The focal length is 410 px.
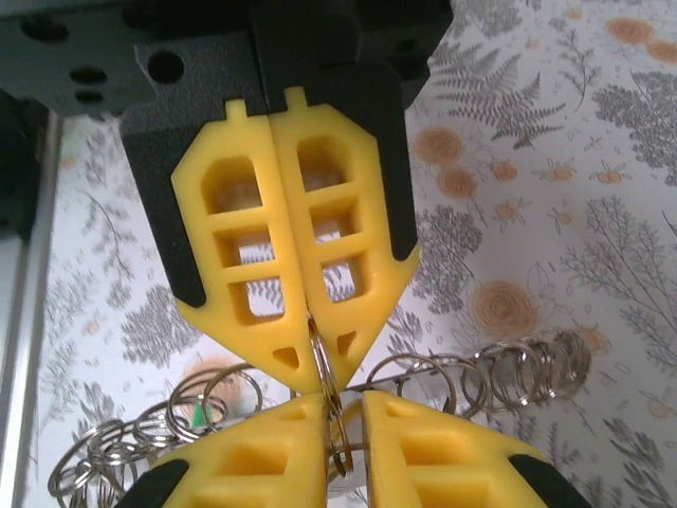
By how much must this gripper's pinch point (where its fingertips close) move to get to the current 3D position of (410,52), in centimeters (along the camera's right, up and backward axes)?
(1.8, 9.0, -1.8)

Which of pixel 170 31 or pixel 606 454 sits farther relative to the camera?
pixel 606 454

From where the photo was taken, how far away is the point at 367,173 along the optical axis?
0.277 feet

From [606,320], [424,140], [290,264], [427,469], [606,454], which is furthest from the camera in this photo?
[424,140]

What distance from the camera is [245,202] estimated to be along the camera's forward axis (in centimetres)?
9.2

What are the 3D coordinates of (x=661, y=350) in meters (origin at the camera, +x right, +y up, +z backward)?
(0.195, -0.059, -0.249)

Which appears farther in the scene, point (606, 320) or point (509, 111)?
point (509, 111)

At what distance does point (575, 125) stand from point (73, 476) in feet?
1.434

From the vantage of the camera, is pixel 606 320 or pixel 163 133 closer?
pixel 163 133

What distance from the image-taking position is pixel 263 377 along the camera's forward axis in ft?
0.855

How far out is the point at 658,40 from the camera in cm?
38.3

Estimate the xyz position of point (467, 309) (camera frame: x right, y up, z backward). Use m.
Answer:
(0.083, -0.037, -0.272)

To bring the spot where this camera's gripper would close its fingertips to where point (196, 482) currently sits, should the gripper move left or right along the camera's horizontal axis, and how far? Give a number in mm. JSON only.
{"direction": "left", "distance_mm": 22}

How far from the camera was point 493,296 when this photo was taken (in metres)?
0.274

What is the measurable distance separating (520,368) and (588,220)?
4.94 inches

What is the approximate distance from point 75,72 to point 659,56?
18.58 inches

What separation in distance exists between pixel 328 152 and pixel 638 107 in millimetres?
376

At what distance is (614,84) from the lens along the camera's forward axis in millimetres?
360

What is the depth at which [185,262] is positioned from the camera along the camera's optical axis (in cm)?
8.1

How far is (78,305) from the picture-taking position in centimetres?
29.6

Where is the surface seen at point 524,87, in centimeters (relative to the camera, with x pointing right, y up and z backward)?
(16.3, 14.9, -36.7)

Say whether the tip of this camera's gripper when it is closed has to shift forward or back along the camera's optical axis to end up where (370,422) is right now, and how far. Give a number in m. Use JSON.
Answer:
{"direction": "back", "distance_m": 0.018}

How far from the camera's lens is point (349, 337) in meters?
0.096

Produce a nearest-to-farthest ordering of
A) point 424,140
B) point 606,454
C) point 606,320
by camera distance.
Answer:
point 606,454 → point 606,320 → point 424,140

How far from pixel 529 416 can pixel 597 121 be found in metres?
0.252

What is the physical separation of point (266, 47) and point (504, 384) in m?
0.236

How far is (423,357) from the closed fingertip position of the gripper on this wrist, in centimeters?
16.9
